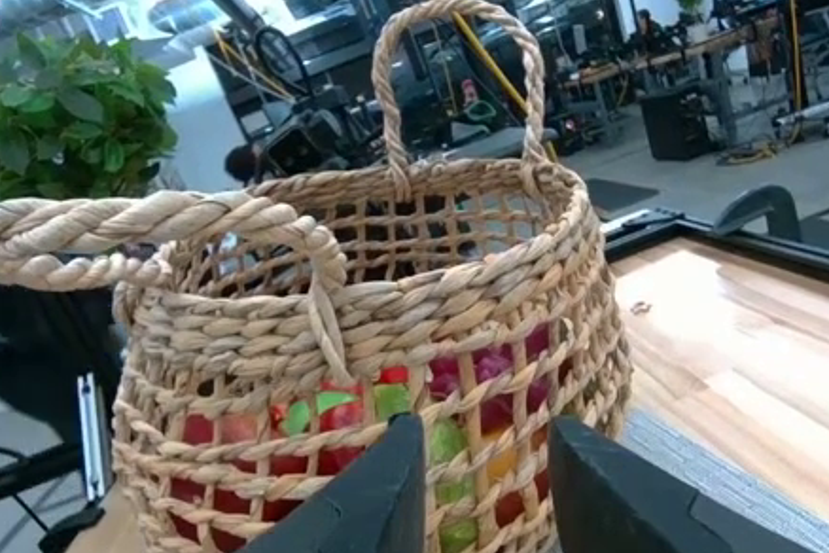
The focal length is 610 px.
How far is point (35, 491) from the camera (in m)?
0.787
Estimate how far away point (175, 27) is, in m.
4.255
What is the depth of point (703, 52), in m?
4.653
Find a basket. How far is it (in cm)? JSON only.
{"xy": [366, 368], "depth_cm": 20.7}
